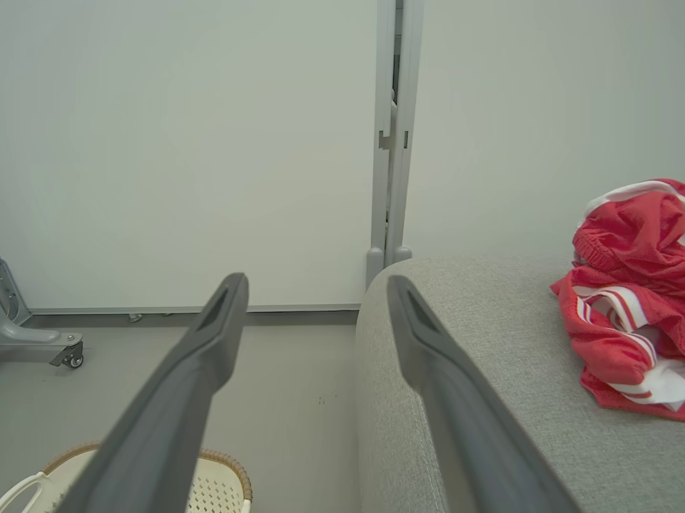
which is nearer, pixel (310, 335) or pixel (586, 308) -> Pixel (586, 308)
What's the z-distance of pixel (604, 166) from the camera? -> 78.1 cm
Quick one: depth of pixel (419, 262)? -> 53.9 cm
